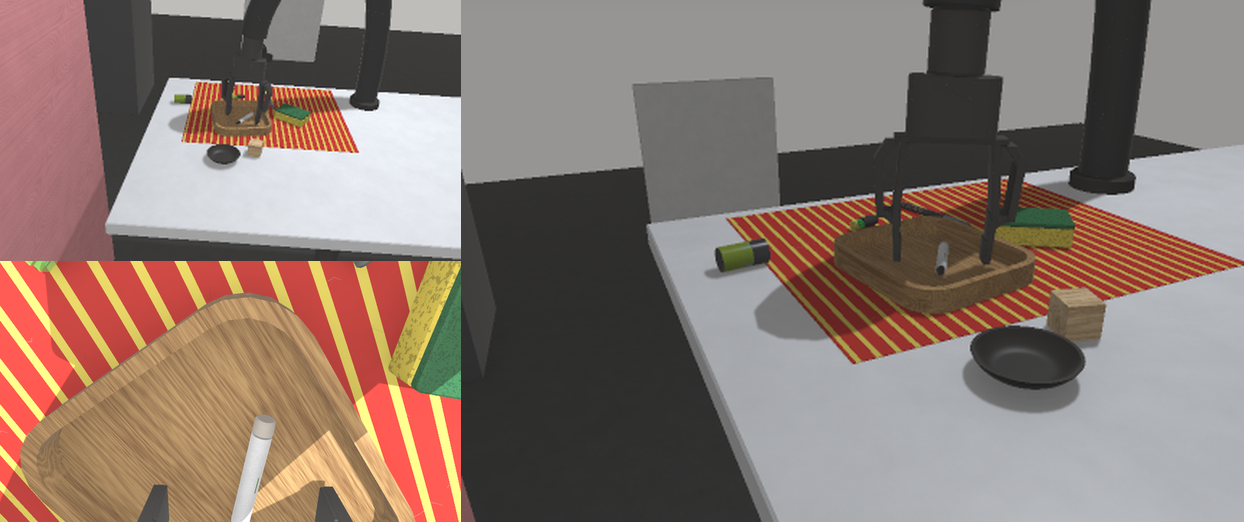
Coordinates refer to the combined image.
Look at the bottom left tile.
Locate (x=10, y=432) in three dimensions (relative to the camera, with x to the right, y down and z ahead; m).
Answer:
(-0.119, 0.023, 0.165)

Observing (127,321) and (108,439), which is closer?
(127,321)

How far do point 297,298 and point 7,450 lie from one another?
0.174 metres

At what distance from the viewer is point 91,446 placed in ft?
0.535

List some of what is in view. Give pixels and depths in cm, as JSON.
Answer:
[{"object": "tray", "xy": [211, 433], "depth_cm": 15.8}, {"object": "pen", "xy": [252, 473], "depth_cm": 15.3}]

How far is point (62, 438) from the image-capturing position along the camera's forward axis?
0.162m

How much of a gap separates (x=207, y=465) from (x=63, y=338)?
96mm

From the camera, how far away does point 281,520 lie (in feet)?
0.587

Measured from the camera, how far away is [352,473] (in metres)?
0.164

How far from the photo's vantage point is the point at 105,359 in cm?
14.7

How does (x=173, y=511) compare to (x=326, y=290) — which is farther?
(x=173, y=511)

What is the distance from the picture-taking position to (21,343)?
0.477 ft

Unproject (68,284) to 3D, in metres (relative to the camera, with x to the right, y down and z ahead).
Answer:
(-0.072, -0.047, 0.134)

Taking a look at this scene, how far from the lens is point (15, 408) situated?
0.522 feet

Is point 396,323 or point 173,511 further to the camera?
point 173,511

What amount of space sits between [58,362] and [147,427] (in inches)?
2.10

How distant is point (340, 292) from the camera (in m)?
0.132

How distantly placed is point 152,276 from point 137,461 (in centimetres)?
9.6
